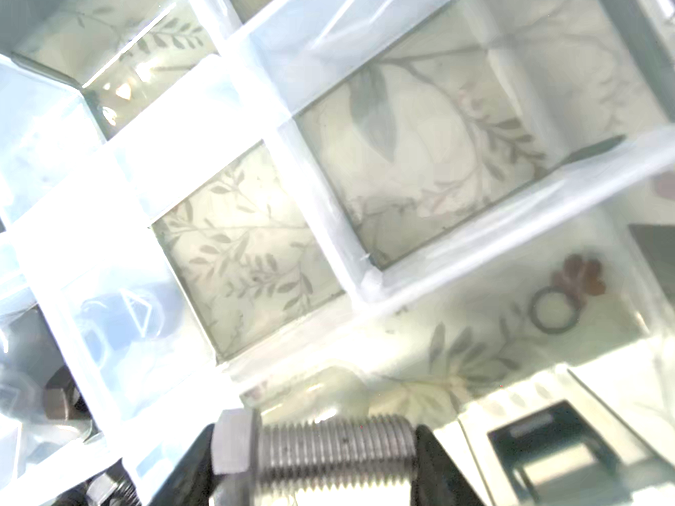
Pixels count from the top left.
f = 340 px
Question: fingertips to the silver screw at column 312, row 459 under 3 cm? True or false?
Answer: True

